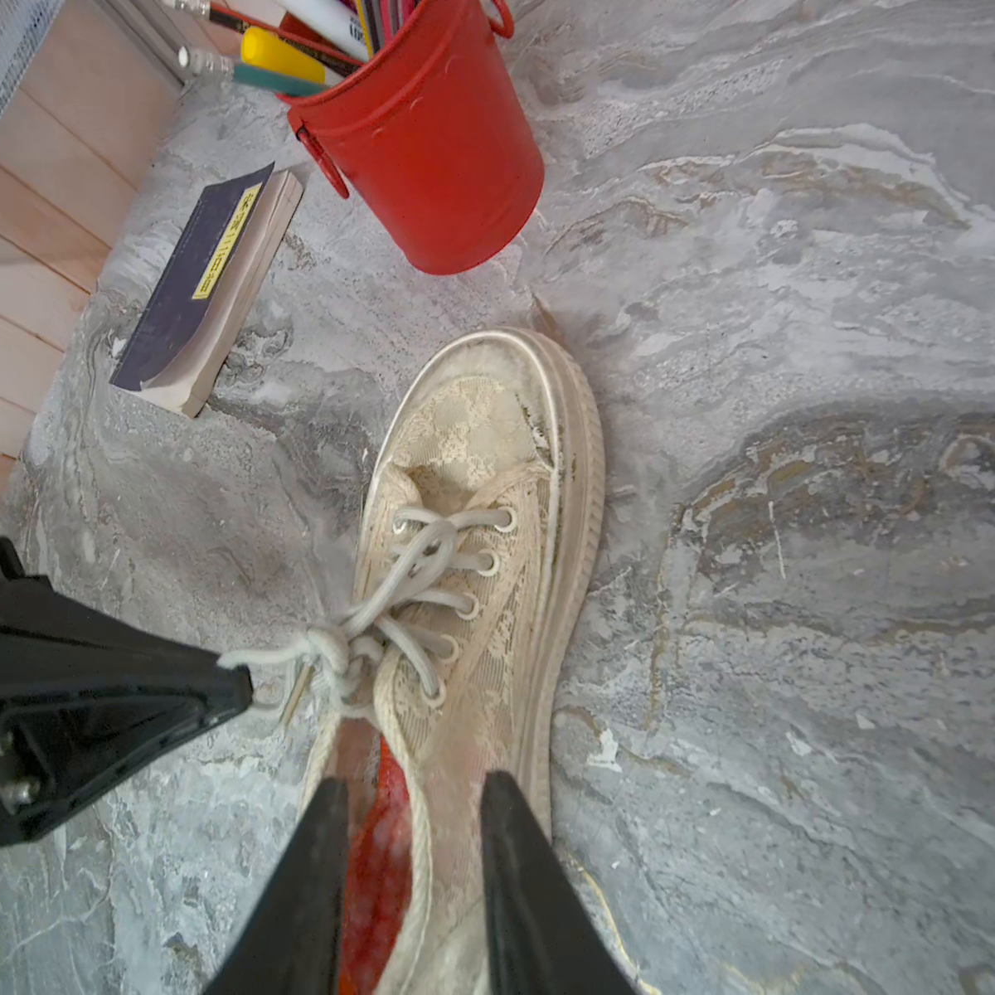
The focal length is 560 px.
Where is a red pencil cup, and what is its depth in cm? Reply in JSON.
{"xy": [414, 129], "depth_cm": 24.5}
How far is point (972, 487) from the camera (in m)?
0.176
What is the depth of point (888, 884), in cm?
15.9
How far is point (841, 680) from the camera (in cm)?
17.8
